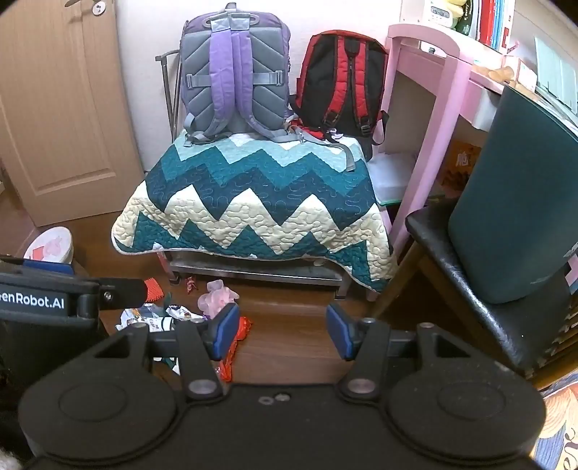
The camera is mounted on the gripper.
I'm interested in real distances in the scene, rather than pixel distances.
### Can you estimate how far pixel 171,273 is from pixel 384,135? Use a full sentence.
Pixel 384,135 and pixel 171,273 sit about 81.6cm from each other.

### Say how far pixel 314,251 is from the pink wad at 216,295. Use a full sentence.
The vector from pixel 314,251 to the pink wad at 216,295 has a length of 29.8cm.

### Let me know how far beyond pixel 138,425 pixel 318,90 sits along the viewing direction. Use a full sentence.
Pixel 318,90 is farther from the camera than pixel 138,425 by 68.5cm.

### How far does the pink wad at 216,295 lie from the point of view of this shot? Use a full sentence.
The distance between the lens and the pink wad at 216,295 is 73.5cm.

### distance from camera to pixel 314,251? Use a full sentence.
In this image, the depth of pixel 314,251 is roughly 68.6cm.

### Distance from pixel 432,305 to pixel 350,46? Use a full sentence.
The distance separating pixel 350,46 and pixel 432,305 is roughly 90.2cm.

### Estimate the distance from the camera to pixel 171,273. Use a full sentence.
Pixel 171,273 is at a depth of 81.3cm.

